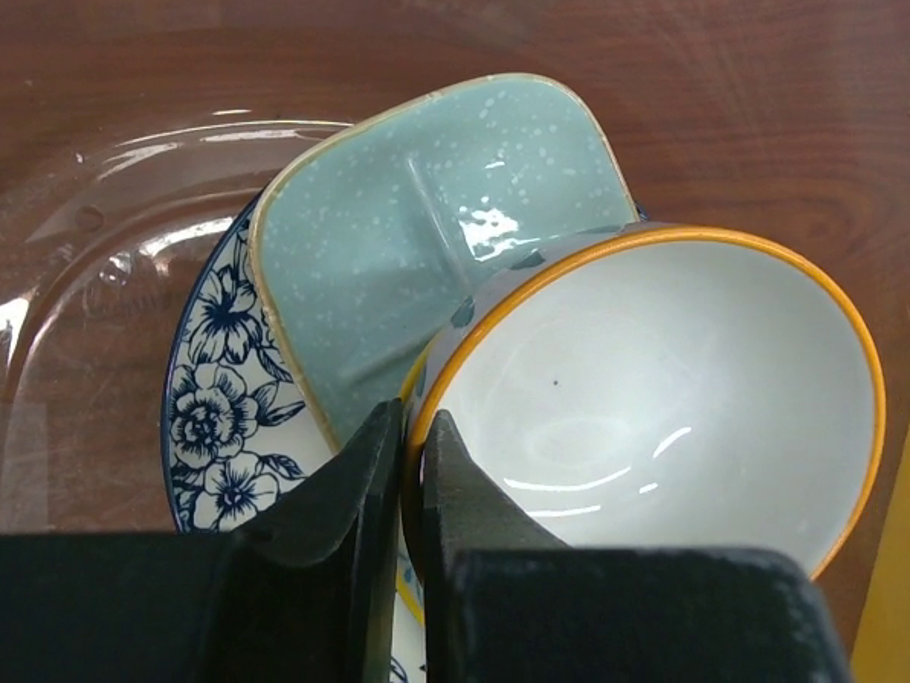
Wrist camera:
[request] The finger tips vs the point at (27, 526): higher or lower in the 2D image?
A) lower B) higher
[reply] B)
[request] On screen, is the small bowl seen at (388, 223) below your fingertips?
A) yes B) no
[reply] B)
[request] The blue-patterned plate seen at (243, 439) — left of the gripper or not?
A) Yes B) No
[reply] A)
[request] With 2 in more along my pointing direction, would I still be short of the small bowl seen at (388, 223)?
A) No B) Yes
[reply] B)
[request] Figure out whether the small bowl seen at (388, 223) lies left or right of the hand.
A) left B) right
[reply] A)
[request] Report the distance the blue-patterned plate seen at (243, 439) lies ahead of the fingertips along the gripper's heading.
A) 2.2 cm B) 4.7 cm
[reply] A)
